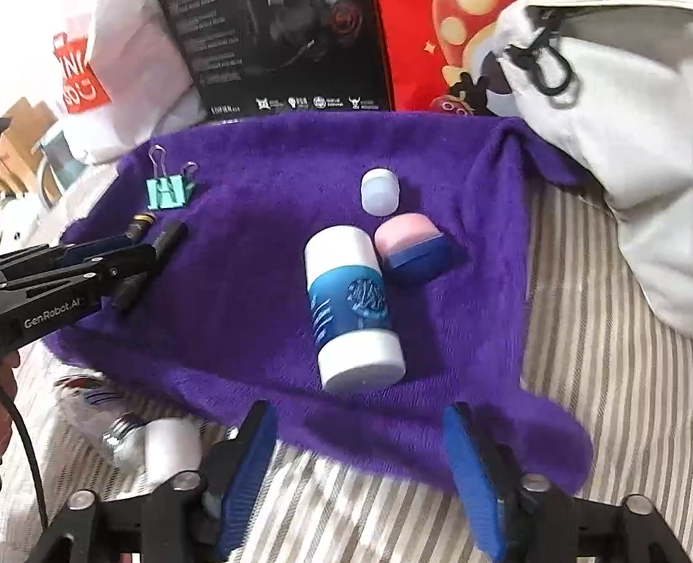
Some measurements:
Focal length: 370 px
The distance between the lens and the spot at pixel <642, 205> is 0.141 metres.
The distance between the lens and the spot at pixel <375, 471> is 0.145 metres.
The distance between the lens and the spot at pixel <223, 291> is 0.219 metres.
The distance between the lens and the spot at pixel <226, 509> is 0.066 metres.
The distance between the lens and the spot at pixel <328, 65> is 0.273 metres.
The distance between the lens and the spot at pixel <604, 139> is 0.125 metres.
